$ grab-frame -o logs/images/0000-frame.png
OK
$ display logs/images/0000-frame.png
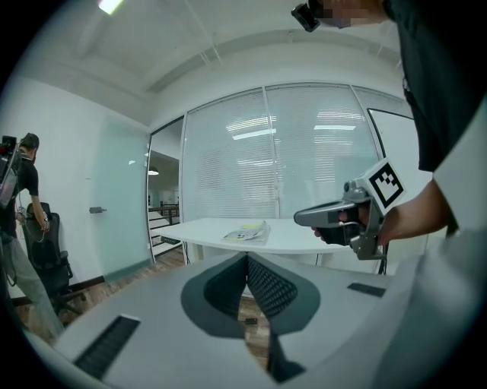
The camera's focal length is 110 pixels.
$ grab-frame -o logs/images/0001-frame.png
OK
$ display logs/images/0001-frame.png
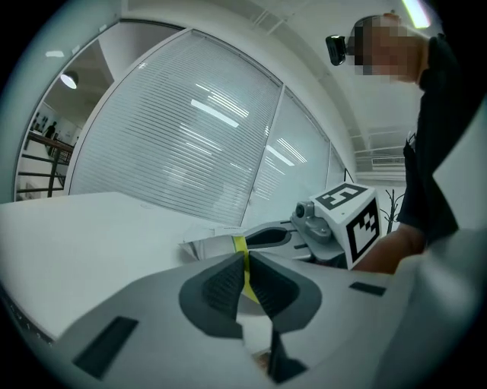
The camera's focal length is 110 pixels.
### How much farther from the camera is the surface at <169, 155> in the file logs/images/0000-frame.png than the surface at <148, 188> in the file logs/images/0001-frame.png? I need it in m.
1.687 meters

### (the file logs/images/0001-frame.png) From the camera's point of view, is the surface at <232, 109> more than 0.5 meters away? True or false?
true

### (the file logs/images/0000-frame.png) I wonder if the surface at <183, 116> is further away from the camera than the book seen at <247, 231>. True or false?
true

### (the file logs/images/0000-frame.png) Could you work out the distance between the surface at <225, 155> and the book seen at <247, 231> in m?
0.849 meters

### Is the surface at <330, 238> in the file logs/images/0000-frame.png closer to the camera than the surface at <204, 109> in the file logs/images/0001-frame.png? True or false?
true

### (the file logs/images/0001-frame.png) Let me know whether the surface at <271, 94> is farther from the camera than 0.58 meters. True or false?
true

